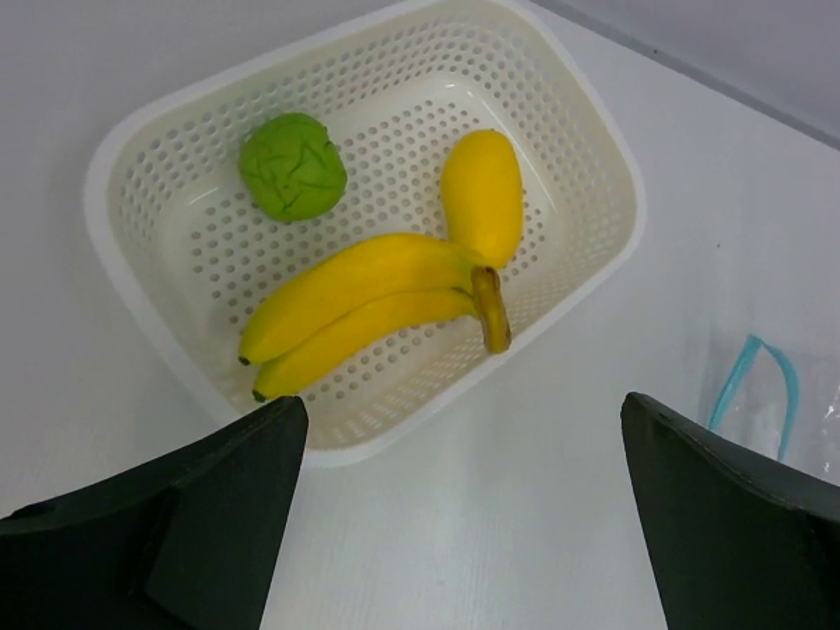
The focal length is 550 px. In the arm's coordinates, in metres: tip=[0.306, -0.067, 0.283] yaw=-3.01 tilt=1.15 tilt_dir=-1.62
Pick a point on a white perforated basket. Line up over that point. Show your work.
White perforated basket: pixel (412, 76)
Spot straight below the gripper: (347, 445)
Error right in the image ≈ 0.050 m
Error up in the image ≈ 0.306 m
Image right, in the arm's axes = (cos(yaw), sin(yaw)) = (cos(-3.01), sin(-3.01)) = (-0.991, -0.131)
Image up, in the arm's axes = (-sin(yaw), cos(yaw)) = (0.131, -0.991)
Move = error right * image right + error up * image up = 0.050 * (-0.991, -0.131) + 0.306 * (0.131, -0.991) = (-0.009, -0.310) m
New position = tip + move = (0.306, -0.067) + (-0.009, -0.310) = (0.297, -0.377) m
Distance to move = sqrt((-0.009)^2 + (-0.310)^2) = 0.310 m
Lined up before the move (within 0.02 m)? 0.310 >= 0.02, so no
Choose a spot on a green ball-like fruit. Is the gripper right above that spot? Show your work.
Green ball-like fruit: pixel (292, 172)
Spot straight below the gripper: (347, 445)
Error right in the image ≈ -0.041 m
Error up in the image ≈ 0.172 m
Image right, in the arm's axes = (cos(yaw), sin(yaw)) = (cos(-3.01), sin(-3.01)) = (-0.991, -0.131)
Image up, in the arm's axes = (-sin(yaw), cos(yaw)) = (0.131, -0.991)
Move = error right * image right + error up * image up = -0.041 * (-0.991, -0.131) + 0.172 * (0.131, -0.991) = (0.063, -0.165) m
New position = tip + move = (0.306, -0.067) + (0.063, -0.165) = (0.369, -0.232) m
Distance to move = sqrt(0.063^2 + (-0.165)^2) = 0.177 m
Lined up (within 0.02 m)? 0.177 >= 0.02, so no
